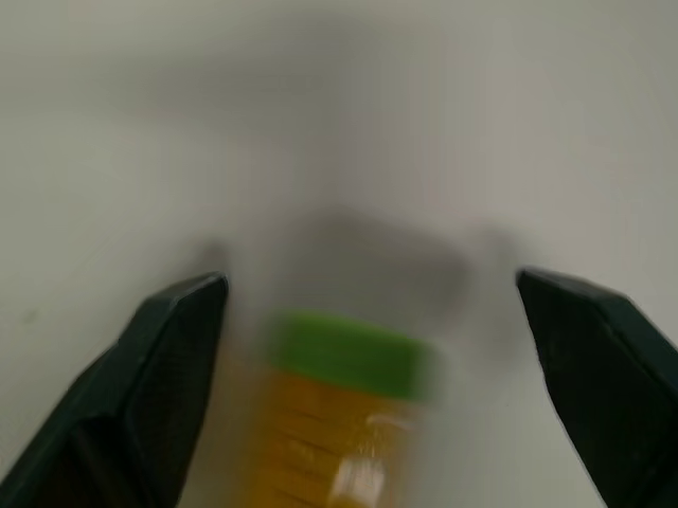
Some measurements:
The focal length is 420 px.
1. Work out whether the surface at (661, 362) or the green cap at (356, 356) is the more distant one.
the green cap at (356, 356)
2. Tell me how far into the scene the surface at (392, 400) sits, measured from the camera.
3.6 in
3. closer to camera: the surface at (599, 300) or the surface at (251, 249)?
the surface at (599, 300)
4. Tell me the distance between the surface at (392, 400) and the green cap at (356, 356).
0.5 in
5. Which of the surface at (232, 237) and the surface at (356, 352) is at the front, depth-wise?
the surface at (356, 352)
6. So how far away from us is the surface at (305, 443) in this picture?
3.5 in
